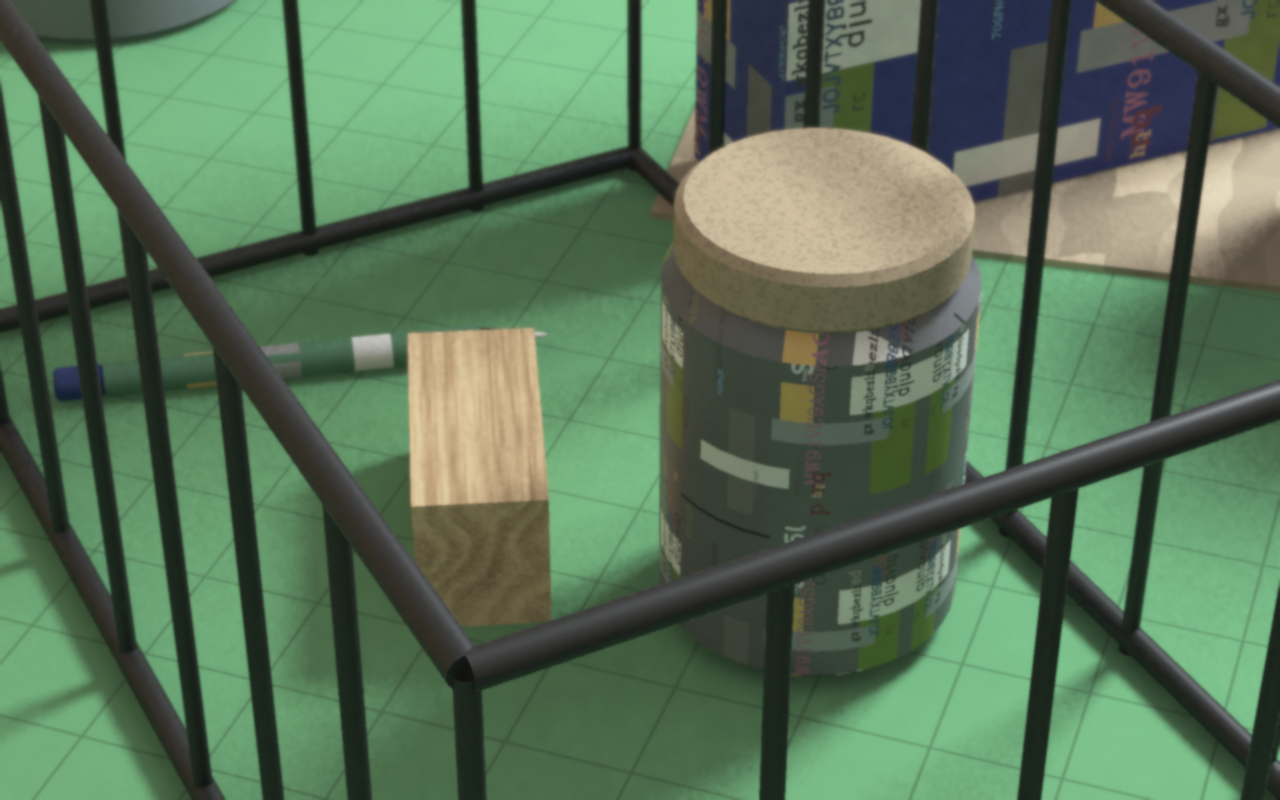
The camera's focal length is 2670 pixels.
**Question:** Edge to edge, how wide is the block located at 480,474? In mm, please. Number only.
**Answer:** 31

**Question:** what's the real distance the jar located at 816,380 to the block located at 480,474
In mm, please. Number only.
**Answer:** 98

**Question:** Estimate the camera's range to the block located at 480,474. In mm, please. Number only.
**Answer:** 626

